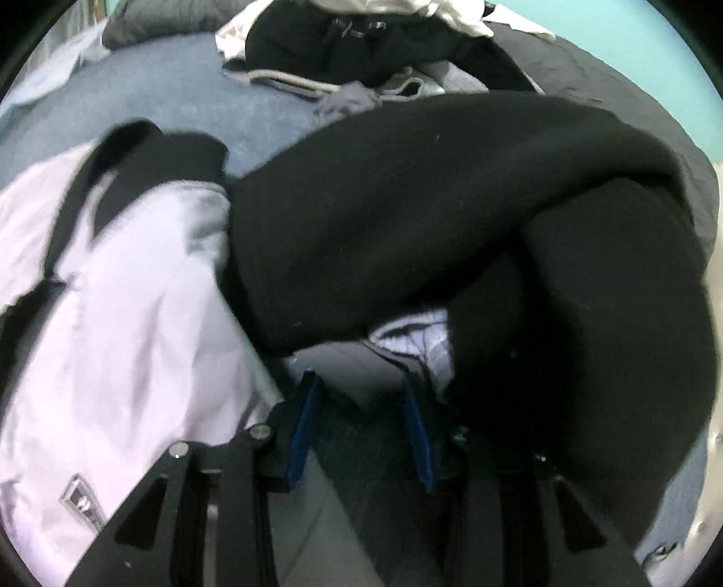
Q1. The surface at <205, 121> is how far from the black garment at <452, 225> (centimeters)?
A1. 23.6 cm

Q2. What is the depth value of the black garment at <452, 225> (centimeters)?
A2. 7.7 cm

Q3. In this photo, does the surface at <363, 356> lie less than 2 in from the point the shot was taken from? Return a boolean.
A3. false

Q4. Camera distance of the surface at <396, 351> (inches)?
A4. 4.5 in

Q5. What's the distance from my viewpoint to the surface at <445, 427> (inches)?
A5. 3.2 in

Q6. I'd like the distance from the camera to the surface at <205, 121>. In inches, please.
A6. 6.8 in

